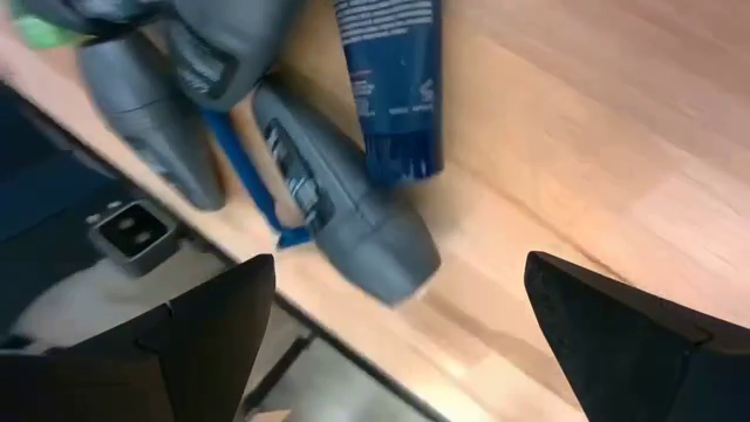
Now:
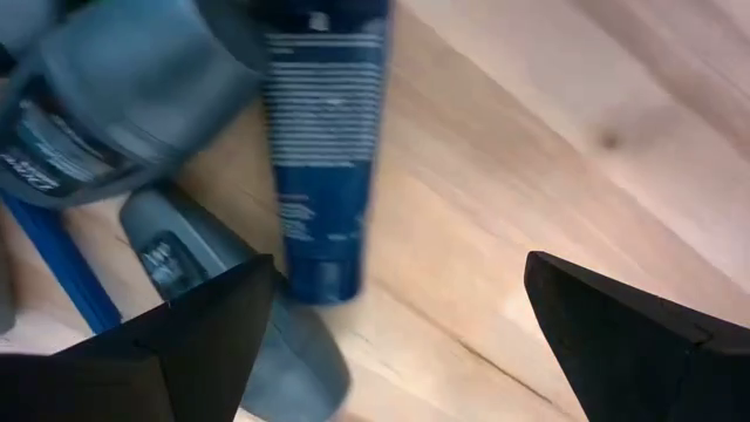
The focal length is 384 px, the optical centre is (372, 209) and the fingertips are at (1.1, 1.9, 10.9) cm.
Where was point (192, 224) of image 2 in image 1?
[291, 111]
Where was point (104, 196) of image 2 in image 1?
[241, 95]
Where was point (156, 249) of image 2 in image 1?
[270, 135]
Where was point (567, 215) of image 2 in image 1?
[711, 47]
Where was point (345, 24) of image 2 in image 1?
out of view
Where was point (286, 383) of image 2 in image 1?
[364, 253]
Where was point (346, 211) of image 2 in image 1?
[409, 82]
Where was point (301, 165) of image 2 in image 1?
[360, 40]
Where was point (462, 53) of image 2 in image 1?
out of view
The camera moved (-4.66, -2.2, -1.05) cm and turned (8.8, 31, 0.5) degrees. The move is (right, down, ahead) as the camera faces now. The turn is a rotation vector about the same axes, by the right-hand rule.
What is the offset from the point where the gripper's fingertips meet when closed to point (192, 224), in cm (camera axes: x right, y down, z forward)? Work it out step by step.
In image 1: (291, 111)
Lens distortion: small
With the camera's turn undone = (291, 111) rotated by (-8.8, -31, -0.5) degrees = (22, 154)
Parallax in x = 22 − 192 = -170 px
Pixels from centre = 22 − 372 = -350 px
Depth = (focal length × move right − pixels from centre × move ahead) ÷ parallax = (384 × (-4.66) − (-350) × (-1.05)) ÷ (-170) = (-1789.44 − 367.5) ÷ (-170) = -2156.94 ÷ (-170) = 12.7 cm
Right of the camera = (x − centre x) × depth ÷ focal length = (192 − 372) × 12.7 ÷ 384 = -6.0 cm
Down from the camera = (y − centre y) × depth ÷ focal length = (224 − 209) × 12.7 ÷ 384 = 0.5 cm
Offset = (right, down, depth) − fingertips = (-6.0, 0.5, 12.7) − (1.1, 1.9, 10.9) = (-7.1, -1.4, 1.8) cm
Would closing now pinch that exact spot? no
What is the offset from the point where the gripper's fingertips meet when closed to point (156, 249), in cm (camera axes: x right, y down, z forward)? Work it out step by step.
In image 1: (270, 135)
Lens distortion: small
With the camera's turn undone = (270, 135) rotated by (-8.8, -31, -0.5) degrees = (-18, 182)
Parallax in x = -18 − 156 = -174 px
Pixels from centre = -18 − 372 = -390 px
Depth = (focal length × move right − pixels from centre × move ahead) ÷ parallax = (384 × (-4.66) − (-390) × (-1.05)) ÷ (-174) = (-1789.44 − 409.5) ÷ (-174) = -2198.94 ÷ (-174) = 12.6 cm
Right of the camera = (x − centre x) × depth ÷ focal length = (156 − 372) × 12.6 ÷ 384 = -7.1 cm
Down from the camera = (y − centre y) × depth ÷ focal length = (249 − 209) × 12.6 ÷ 384 = 1.3 cm
Offset = (right, down, depth) − fingertips = (-7.1, 1.3, 12.6) − (1.1, 1.9, 10.9) = (-8.2, -0.6, 1.7) cm
Would closing now pinch that exact spot? no
